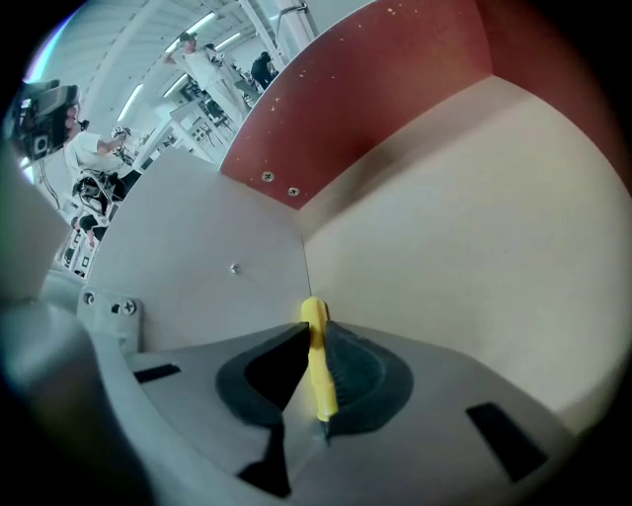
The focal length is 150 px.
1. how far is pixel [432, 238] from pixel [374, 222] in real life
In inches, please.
1.7
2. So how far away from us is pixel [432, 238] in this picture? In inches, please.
3.0
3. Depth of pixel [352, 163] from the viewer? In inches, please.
5.7
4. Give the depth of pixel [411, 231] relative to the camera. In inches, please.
3.5
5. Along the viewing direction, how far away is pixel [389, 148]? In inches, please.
4.6
